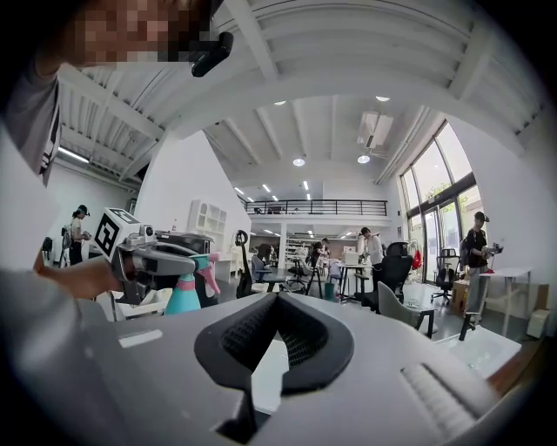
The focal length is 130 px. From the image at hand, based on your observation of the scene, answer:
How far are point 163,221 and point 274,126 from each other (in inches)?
221.37

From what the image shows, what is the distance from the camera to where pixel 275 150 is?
21.101 ft

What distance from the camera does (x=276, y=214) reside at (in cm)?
698.1

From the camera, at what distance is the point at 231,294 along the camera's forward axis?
2.401m

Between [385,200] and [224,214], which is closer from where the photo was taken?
[224,214]

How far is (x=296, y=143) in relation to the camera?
582.0 centimetres

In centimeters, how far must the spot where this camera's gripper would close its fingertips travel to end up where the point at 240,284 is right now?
160.8

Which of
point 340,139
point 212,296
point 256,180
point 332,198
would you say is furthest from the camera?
point 256,180

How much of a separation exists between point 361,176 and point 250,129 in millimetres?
6045

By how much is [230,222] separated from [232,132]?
175.27 inches

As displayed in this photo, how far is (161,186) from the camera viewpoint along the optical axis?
1.322 m

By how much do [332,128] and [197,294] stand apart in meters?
6.584

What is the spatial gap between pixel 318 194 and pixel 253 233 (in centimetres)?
516.1

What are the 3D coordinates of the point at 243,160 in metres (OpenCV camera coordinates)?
(-2.125, -3.889, 7.269)

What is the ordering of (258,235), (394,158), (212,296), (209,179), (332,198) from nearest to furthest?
(212,296), (209,179), (394,158), (332,198), (258,235)

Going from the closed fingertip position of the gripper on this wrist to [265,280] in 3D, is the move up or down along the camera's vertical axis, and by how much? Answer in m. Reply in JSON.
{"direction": "down", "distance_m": 0.540}

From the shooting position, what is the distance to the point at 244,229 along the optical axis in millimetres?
5007

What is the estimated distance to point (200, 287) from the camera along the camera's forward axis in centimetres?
143.7

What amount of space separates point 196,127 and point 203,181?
1.883m

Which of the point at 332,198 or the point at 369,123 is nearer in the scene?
the point at 369,123

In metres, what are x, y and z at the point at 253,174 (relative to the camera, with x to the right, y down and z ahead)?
(-1.535, -3.122, 7.673)

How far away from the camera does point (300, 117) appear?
4.267 metres

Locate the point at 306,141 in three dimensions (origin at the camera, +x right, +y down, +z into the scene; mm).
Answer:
(1333, -4013, 5587)

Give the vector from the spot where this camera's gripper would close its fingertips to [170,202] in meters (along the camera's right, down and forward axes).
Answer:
(-2.097, -0.503, 2.004)

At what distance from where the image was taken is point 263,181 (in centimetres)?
752.2

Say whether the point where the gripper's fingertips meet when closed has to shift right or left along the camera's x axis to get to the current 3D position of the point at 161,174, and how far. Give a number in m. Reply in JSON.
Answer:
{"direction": "left", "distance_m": 1.462}

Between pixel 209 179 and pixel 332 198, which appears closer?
pixel 209 179
